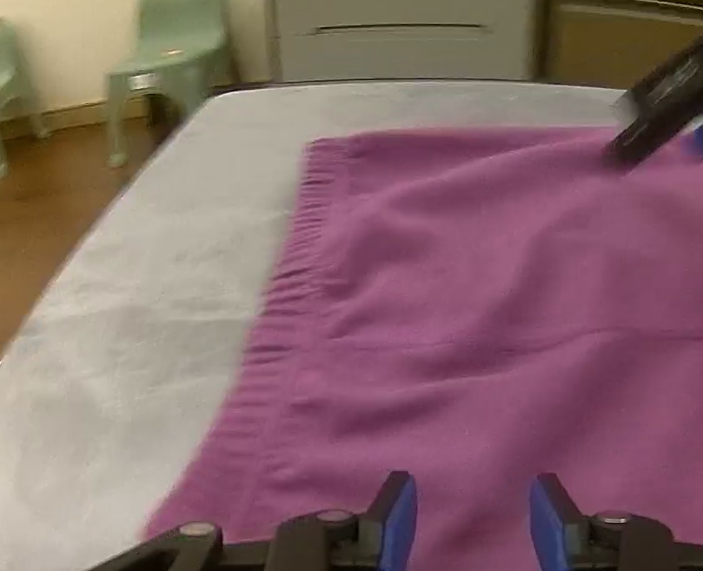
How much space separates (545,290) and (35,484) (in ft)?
0.782

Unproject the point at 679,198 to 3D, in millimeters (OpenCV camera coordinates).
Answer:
(189, -55, 328)

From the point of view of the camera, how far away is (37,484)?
224 mm

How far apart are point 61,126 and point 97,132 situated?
0.207 m

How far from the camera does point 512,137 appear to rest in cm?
39.8

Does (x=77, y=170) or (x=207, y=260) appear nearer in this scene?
(x=207, y=260)

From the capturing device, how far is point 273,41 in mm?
1410

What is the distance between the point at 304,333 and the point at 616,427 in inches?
5.31

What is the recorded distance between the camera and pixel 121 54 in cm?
180.2

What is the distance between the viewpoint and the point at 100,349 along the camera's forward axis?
0.286m

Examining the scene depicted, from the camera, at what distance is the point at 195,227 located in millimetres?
370

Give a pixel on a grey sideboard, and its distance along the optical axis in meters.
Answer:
(402, 23), 1.337 meters

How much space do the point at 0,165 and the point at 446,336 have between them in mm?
1911

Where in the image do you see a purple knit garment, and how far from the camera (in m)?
(594, 316), 0.258 m

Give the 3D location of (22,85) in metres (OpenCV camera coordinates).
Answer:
(-1.127, -0.680, 1.812)

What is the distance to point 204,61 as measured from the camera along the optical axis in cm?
149.8

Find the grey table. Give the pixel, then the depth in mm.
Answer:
(136, 283), 328 mm

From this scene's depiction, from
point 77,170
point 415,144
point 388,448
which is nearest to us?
point 388,448

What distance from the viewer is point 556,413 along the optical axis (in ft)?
0.715

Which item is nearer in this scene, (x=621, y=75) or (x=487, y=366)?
(x=487, y=366)
